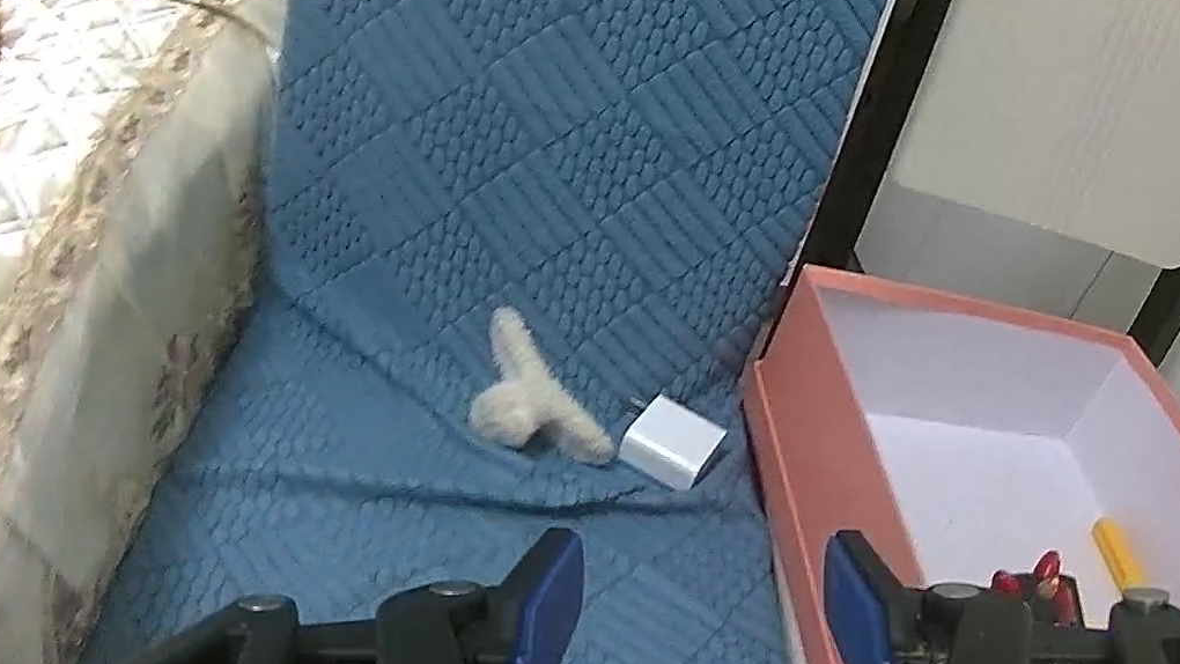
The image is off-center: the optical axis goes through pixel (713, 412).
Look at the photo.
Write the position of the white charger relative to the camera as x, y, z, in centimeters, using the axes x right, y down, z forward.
-2.1, 5.9, 57.3
